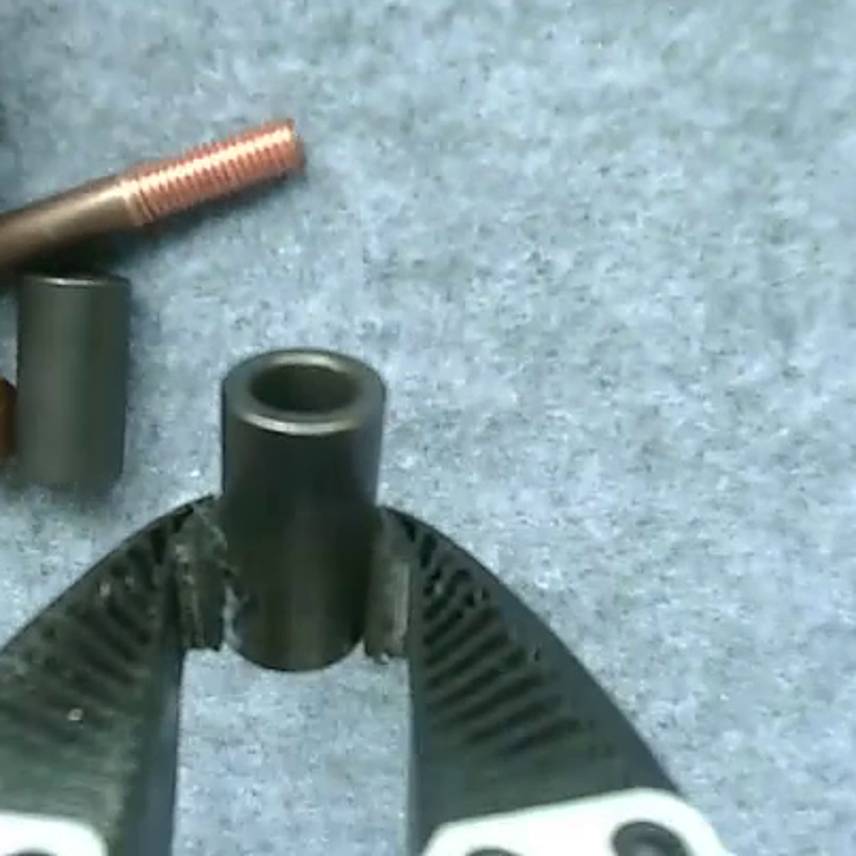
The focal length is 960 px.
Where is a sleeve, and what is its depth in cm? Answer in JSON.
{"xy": [298, 474], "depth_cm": 10.6}
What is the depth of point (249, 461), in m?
0.11
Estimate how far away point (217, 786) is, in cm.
17.5
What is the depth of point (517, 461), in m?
0.16
